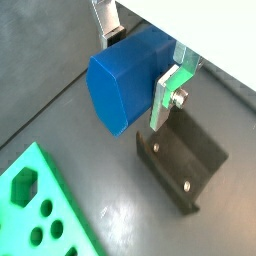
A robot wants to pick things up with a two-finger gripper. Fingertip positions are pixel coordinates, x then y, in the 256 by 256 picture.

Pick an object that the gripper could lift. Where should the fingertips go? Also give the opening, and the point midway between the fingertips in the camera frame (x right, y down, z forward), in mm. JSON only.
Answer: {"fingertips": [[155, 185], [167, 170]], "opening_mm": 29, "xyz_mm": [62, 62, 268]}

